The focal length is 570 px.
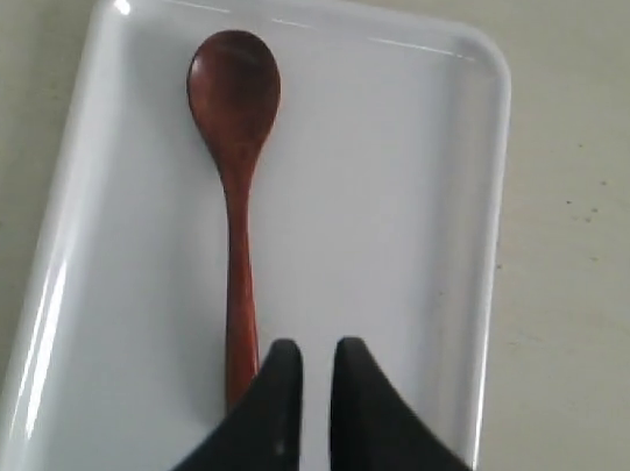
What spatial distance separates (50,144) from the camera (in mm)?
261

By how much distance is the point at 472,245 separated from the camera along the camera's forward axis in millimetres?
271

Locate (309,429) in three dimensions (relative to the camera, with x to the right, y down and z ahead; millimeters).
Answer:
(-1, 28, 82)

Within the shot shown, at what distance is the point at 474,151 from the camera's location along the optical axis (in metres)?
0.28

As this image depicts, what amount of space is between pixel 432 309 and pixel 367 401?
18.4 cm

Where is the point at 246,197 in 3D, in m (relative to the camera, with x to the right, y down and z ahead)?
(-0.031, -0.017, 0.260)

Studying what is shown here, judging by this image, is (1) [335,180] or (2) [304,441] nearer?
(2) [304,441]

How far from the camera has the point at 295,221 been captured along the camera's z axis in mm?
267

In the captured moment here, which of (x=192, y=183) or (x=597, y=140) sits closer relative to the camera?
(x=192, y=183)

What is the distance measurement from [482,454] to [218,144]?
7.20 inches

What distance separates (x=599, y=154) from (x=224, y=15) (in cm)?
19.8

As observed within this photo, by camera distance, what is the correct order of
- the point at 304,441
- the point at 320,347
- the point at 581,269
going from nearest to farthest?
the point at 304,441, the point at 320,347, the point at 581,269

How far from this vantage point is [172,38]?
0.27 meters

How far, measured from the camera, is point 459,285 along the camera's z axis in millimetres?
269

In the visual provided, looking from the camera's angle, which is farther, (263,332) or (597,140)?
(597,140)

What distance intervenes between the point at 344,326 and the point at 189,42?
0.15m

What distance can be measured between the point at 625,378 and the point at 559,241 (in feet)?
0.23

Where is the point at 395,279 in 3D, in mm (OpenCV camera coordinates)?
(38, 21, 268)

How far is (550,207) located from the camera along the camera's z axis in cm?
28.2

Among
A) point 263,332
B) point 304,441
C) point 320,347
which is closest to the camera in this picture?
point 304,441

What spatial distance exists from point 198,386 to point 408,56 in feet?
0.61

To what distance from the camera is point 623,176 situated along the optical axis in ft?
0.95

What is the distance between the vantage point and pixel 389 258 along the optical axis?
0.883 feet
